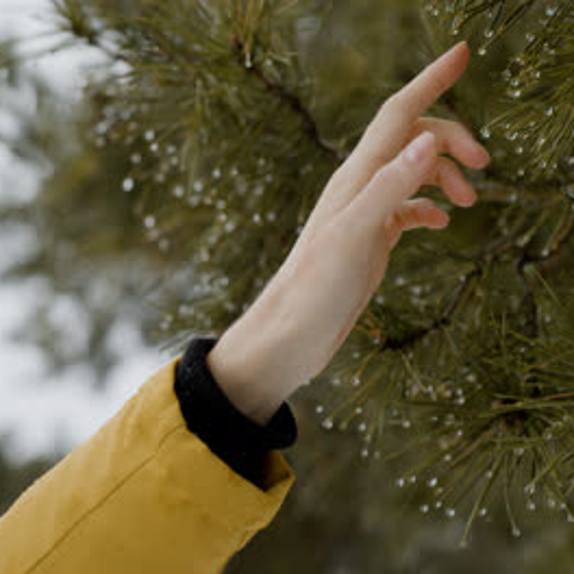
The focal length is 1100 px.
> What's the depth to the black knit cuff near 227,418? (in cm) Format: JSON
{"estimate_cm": 61.0}
